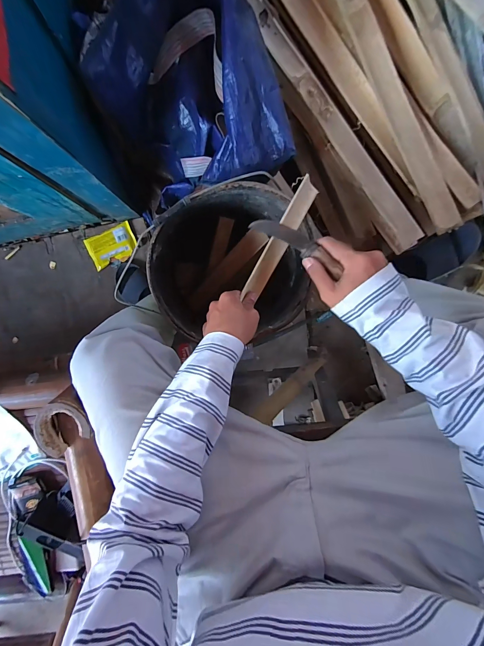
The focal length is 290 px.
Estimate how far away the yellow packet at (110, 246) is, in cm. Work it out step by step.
Edge pixels: (90, 257), (135, 237)
Actual span: about 14.6 cm
Span in pixels = sqrt((135 - 90)^2 + (257 - 237)^2) = 49 px
Distance from the camera = focal length * actual span / span in pixels = 290 * 14.6 / 49 = 86.4 cm
